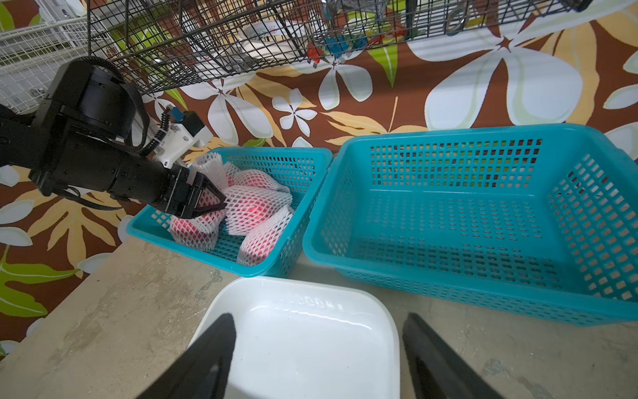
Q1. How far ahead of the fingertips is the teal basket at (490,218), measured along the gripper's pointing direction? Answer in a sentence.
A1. In the pointing direction, the distance still to close between the jaws and the teal basket at (490,218) is 24.7 centimeters.

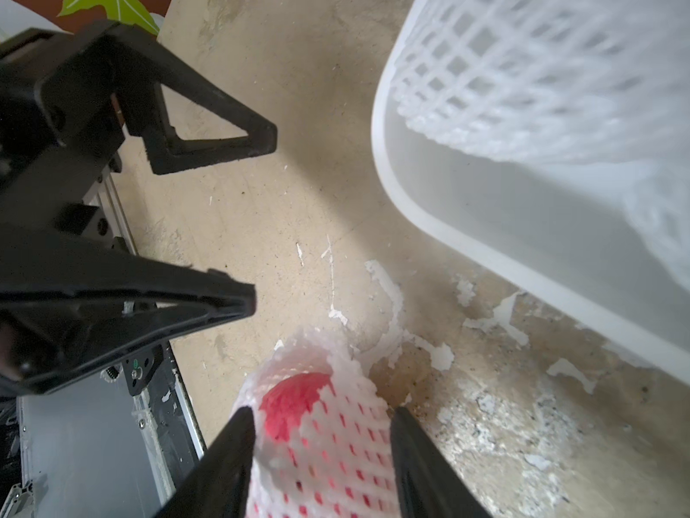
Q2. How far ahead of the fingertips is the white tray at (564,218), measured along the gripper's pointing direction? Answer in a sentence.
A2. In the pointing direction, the distance still to close between the jaws and the white tray at (564,218) is 6.1 centimeters.

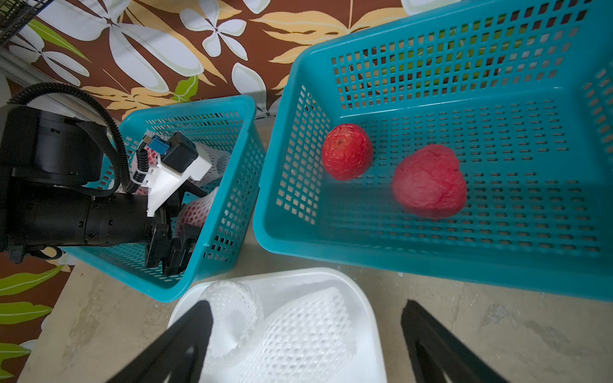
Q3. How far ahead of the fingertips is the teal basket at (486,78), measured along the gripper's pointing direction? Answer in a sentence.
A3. In the pointing direction, the distance still to close between the jaws and the teal basket at (486,78) is 23.8 centimeters.

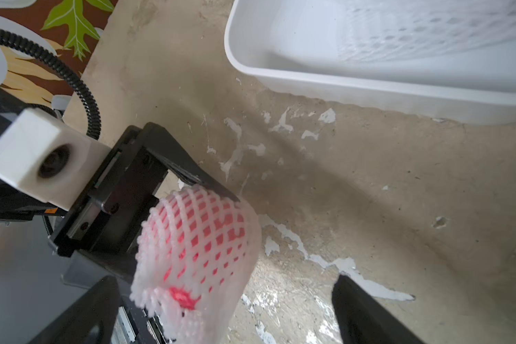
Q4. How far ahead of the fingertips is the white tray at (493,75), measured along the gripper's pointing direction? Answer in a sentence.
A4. In the pointing direction, the distance still to close between the jaws and the white tray at (493,75) is 10.7 centimeters.

